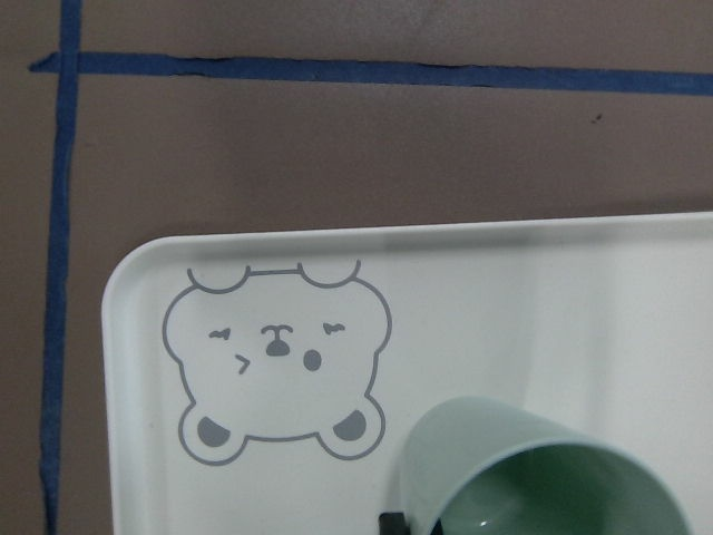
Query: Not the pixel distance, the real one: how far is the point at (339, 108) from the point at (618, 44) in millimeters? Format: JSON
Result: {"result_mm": 128}
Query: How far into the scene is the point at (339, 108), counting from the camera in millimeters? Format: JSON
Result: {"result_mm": 232}
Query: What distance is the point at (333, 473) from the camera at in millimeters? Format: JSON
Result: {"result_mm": 233}
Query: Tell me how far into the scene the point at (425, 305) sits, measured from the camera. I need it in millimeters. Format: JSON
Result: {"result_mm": 231}
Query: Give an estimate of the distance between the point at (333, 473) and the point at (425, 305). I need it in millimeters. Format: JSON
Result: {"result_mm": 86}
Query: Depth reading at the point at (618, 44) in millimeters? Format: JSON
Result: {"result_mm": 230}
